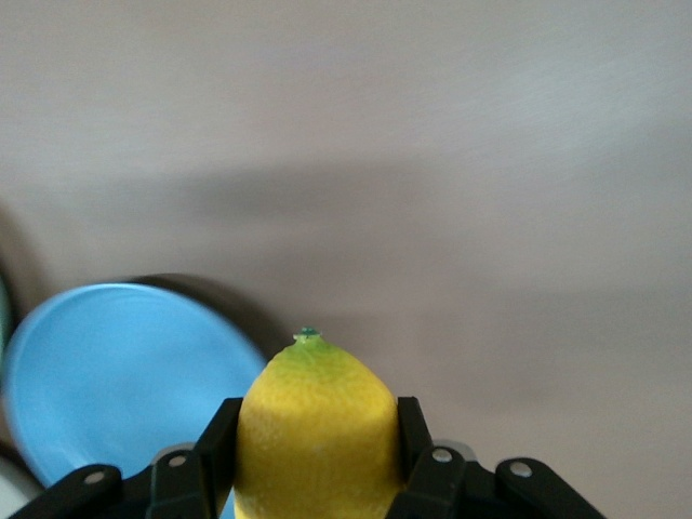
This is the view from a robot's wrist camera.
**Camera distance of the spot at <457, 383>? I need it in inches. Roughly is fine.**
roughly 11 in

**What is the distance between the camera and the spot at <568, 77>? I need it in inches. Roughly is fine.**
roughly 8 in

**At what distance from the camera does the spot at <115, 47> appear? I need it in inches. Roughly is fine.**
roughly 10 in

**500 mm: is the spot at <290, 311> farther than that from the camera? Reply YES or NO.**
NO

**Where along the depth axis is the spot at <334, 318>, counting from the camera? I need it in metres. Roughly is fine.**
roughly 0.27 m

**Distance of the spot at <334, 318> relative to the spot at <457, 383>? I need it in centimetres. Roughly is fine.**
roughly 9 cm

